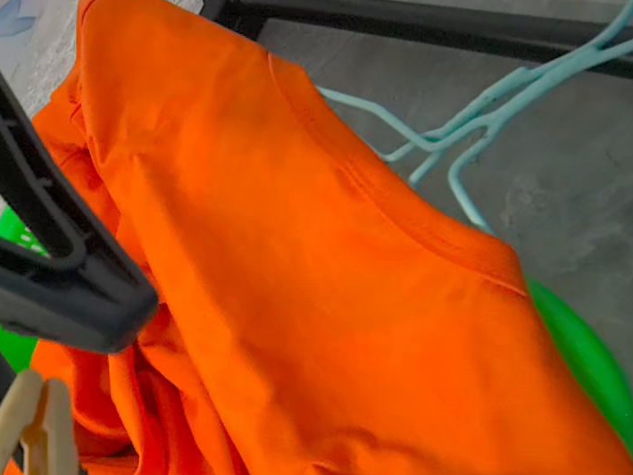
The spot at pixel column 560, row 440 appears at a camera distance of 22.0 centimetres.
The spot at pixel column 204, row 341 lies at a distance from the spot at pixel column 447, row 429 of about 10.4 centimetres.
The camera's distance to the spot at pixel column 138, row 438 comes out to 31.8 centimetres.
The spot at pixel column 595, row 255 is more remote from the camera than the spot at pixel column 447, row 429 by 10.3 centimetres.
